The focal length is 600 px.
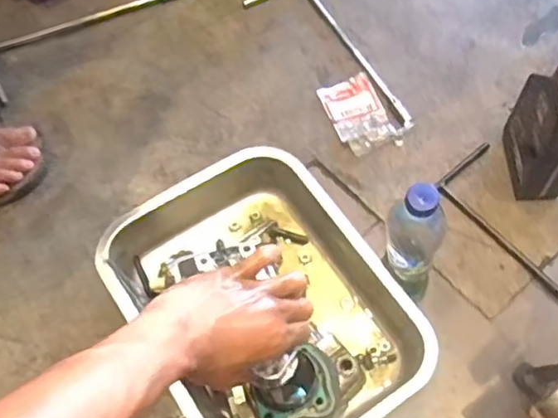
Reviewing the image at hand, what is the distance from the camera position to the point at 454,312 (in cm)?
73.9

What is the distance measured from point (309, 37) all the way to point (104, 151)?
1.189 feet

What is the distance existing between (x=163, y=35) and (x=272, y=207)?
35.6cm

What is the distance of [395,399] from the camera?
2.047ft

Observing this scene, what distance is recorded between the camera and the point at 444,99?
909mm

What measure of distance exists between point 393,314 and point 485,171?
26.9cm

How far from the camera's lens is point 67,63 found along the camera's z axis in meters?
0.98

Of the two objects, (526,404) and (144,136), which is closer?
(526,404)

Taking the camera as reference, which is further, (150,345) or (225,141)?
(225,141)

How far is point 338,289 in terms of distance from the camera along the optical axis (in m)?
0.76

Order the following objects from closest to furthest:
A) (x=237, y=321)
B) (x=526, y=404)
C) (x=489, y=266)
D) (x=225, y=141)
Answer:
(x=237, y=321) < (x=526, y=404) < (x=489, y=266) < (x=225, y=141)

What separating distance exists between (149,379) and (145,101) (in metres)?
0.63

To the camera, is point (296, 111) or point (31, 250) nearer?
point (31, 250)

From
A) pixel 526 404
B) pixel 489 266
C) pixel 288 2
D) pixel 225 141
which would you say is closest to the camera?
pixel 526 404

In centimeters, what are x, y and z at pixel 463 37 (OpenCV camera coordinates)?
(30.3, -27.9, 98.6)

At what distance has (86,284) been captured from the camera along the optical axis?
77.7 centimetres

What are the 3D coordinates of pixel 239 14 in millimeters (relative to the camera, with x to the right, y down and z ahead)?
(-59, -309, 1017)

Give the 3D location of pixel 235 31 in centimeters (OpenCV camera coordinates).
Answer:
(-6.5, -27.7, 99.7)

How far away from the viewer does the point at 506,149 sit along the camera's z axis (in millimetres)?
851

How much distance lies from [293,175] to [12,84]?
459 mm

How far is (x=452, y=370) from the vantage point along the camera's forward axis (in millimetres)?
698

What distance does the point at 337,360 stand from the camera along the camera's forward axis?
2.144ft

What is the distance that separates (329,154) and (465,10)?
387mm
